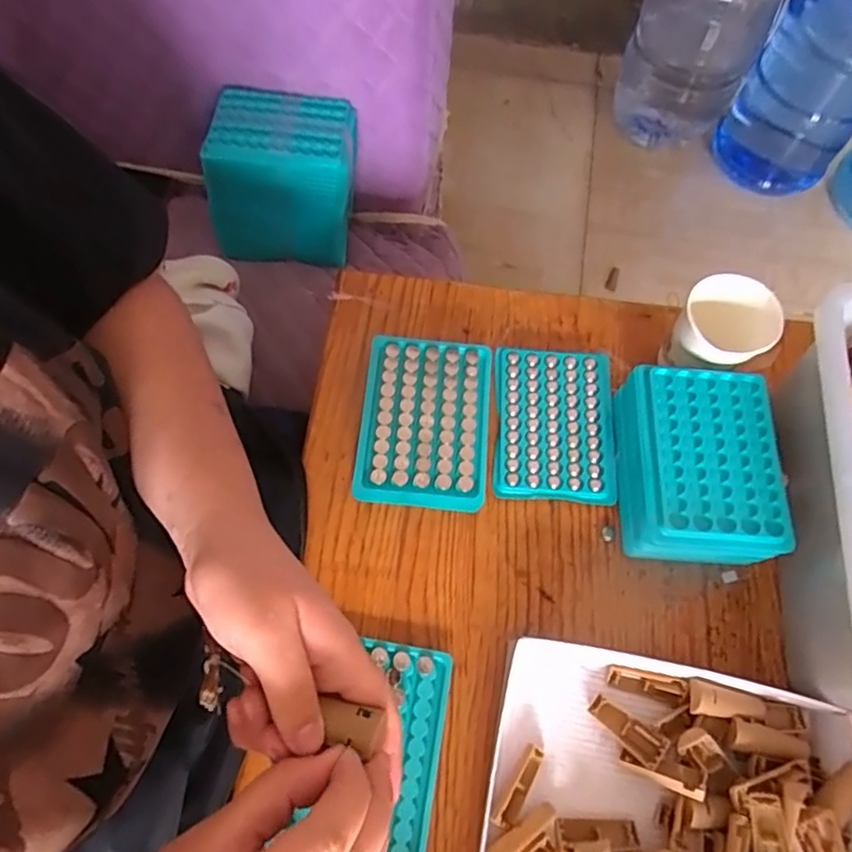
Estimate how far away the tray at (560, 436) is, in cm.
46.8
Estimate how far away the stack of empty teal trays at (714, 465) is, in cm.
42.8
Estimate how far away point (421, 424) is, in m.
0.445
